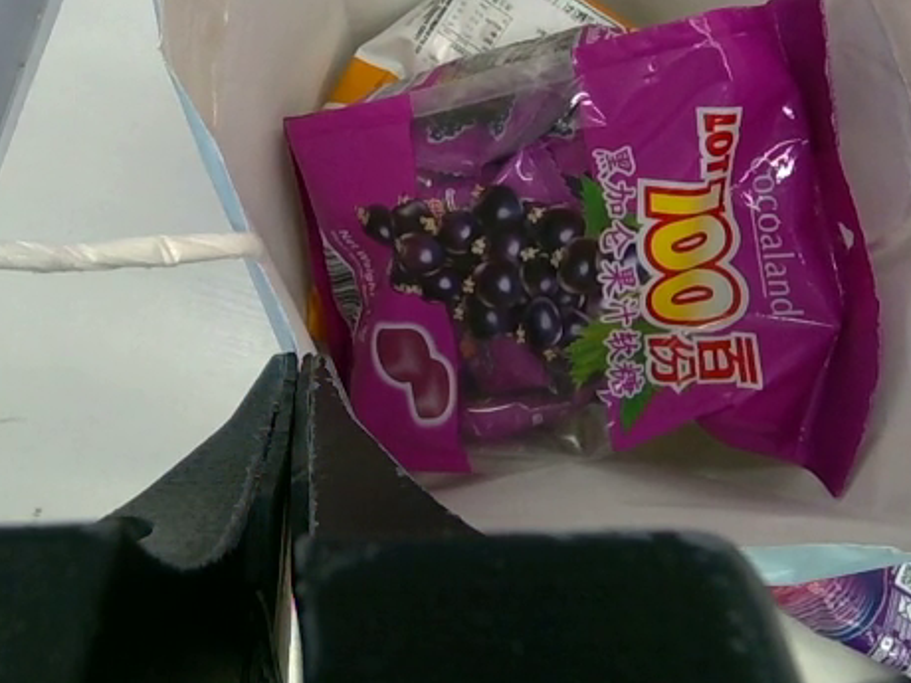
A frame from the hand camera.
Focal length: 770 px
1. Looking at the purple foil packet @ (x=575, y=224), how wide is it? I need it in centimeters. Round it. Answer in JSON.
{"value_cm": 14}
